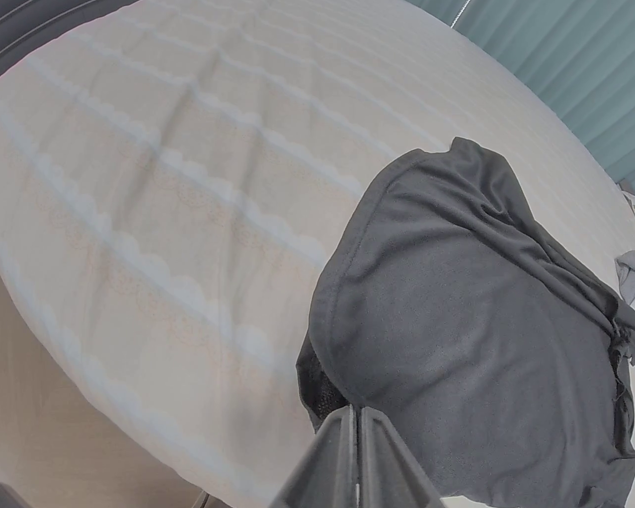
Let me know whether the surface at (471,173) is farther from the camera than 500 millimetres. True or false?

False

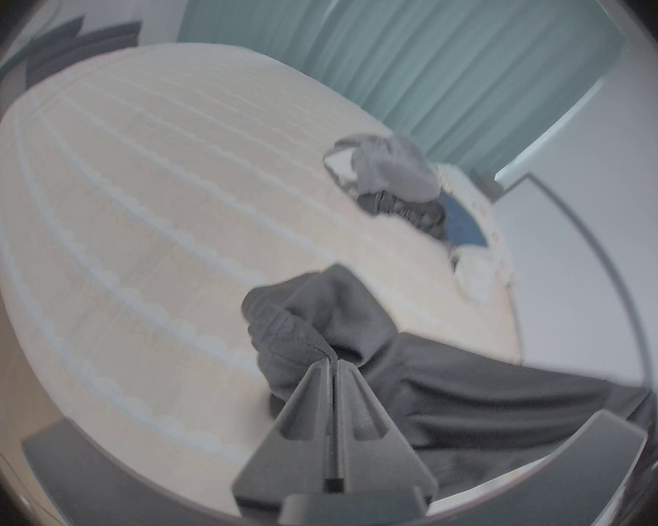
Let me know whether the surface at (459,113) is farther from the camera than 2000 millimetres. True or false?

False

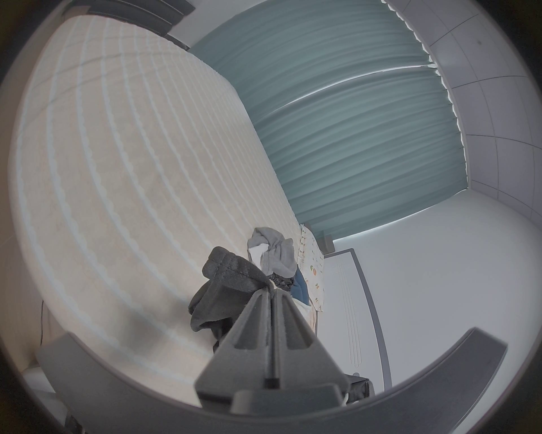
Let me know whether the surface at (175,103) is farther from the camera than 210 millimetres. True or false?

True

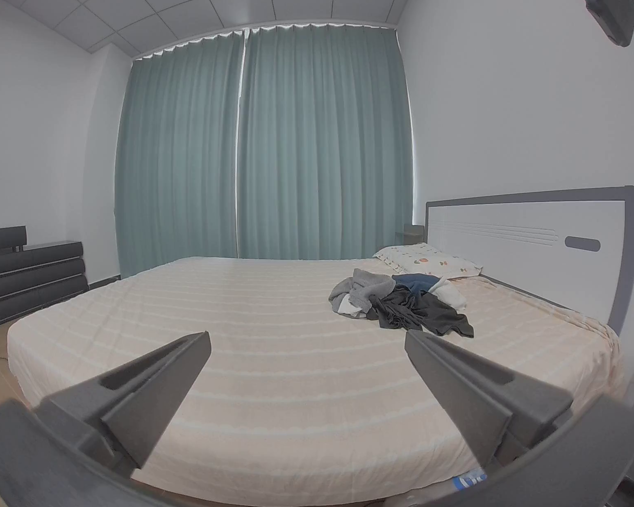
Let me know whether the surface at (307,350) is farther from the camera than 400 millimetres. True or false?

True

